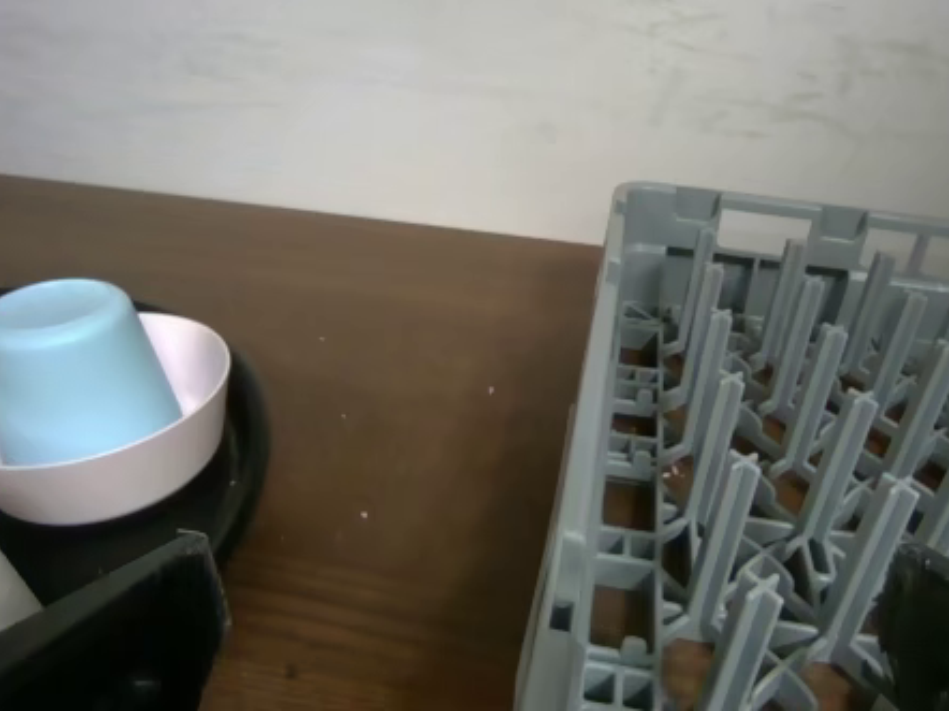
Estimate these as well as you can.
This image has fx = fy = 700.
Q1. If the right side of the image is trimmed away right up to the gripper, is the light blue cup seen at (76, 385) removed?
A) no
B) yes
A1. A) no

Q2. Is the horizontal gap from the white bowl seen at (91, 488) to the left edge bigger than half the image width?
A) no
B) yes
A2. A) no

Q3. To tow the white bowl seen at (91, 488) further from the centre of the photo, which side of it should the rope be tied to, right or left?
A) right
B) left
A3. B) left

